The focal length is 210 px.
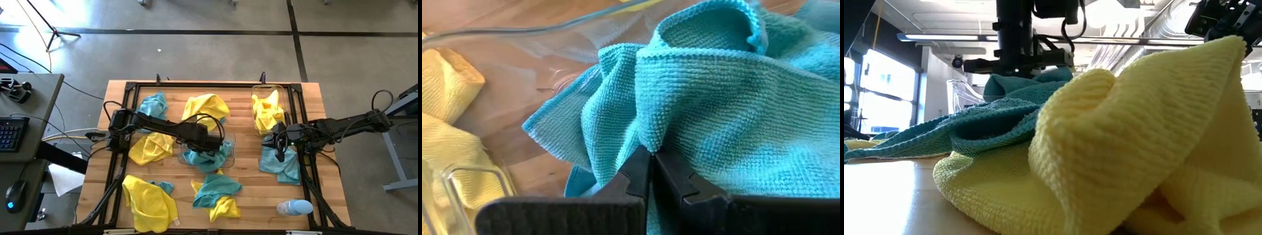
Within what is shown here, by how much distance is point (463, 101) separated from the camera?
6.75 inches

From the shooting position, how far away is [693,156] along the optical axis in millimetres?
99

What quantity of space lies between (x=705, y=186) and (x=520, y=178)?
0.18 meters

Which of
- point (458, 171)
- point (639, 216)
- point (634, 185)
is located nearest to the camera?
point (639, 216)

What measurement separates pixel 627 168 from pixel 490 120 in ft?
0.53

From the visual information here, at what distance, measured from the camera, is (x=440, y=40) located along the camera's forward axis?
0.562 feet

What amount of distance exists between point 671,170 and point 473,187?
0.18 m

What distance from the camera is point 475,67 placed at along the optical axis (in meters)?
0.17

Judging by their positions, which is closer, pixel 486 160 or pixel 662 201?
pixel 662 201

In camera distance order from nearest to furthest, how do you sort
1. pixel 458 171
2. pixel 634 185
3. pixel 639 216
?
pixel 639 216, pixel 634 185, pixel 458 171

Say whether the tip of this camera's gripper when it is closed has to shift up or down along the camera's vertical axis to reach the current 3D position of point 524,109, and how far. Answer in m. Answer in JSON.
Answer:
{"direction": "up", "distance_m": 0.028}

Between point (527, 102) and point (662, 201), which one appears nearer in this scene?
point (662, 201)

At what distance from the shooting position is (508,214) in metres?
0.03

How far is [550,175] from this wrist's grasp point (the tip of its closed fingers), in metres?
0.12

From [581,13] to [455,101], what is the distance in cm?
12.3

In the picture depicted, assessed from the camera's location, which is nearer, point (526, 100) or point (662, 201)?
point (662, 201)

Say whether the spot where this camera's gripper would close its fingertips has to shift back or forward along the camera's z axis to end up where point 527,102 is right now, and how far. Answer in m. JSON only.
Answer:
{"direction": "forward", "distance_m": 0.069}

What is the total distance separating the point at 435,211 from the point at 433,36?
14.5 cm

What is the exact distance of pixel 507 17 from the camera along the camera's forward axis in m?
0.17

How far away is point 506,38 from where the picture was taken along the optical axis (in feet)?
0.56

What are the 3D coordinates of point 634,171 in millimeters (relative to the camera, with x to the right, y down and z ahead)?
(1, 18, 74)

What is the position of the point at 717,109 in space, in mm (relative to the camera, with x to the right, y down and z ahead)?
(40, -4, 98)

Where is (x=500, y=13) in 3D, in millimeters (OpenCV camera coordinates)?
(-105, -85, 167)

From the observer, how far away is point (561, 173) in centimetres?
18.8

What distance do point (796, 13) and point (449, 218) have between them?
32.6 cm

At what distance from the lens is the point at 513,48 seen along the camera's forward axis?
0.17 metres

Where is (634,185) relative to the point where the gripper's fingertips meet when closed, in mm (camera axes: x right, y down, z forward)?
(-10, 1, -45)
